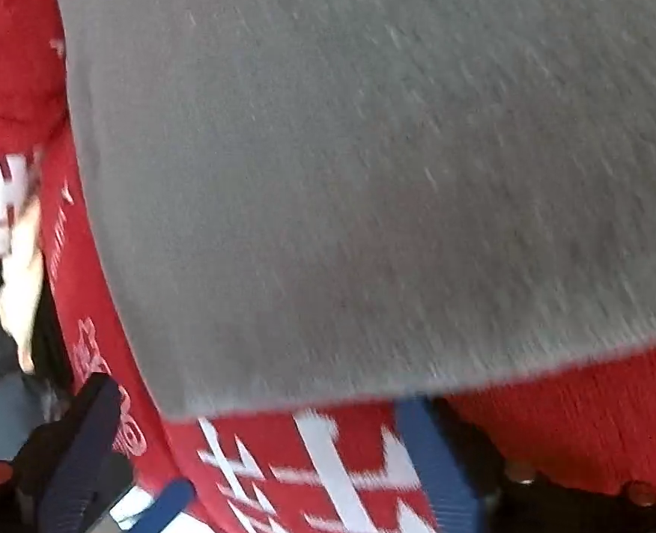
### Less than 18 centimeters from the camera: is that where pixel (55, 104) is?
No.

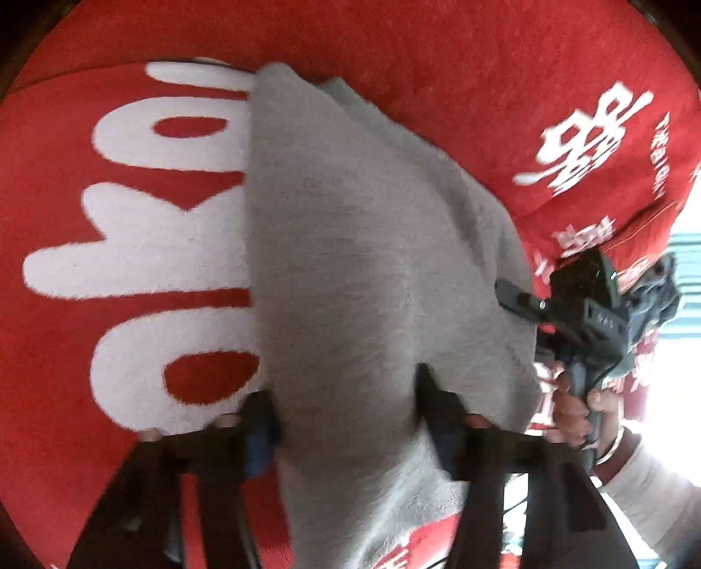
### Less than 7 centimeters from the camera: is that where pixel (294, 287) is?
No.

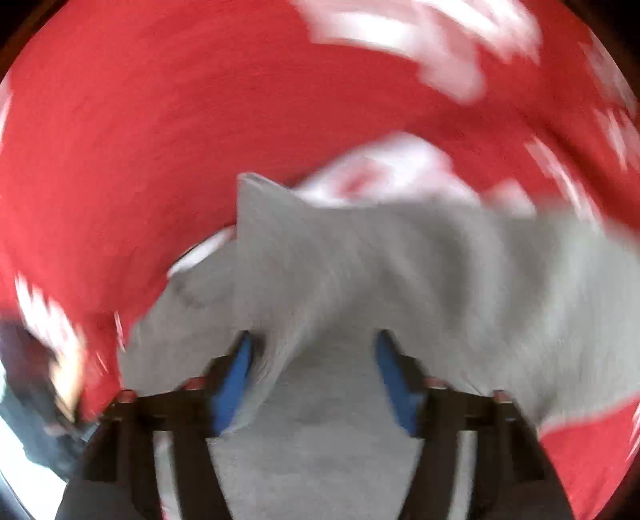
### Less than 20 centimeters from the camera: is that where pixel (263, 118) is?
Yes.

